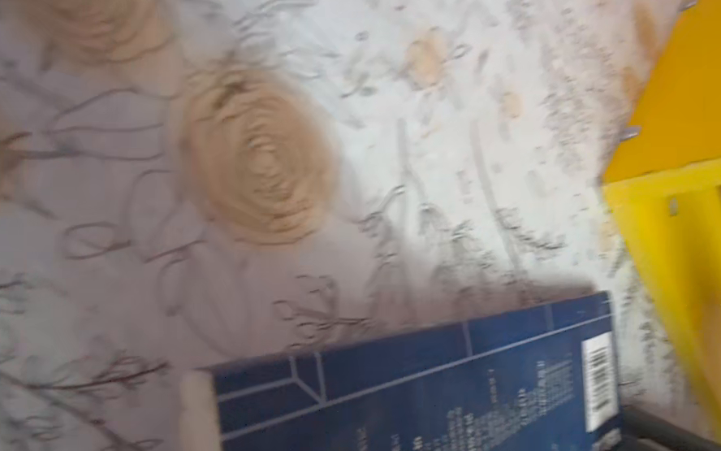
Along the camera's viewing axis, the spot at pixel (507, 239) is 19 cm out.
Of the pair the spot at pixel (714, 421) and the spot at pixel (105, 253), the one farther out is the spot at pixel (714, 421).
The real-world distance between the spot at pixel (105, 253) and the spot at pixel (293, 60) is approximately 6 cm.
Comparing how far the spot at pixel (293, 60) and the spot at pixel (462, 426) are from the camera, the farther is the spot at pixel (293, 60).
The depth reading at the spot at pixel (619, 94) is 26 cm.
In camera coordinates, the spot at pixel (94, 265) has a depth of 12 cm.
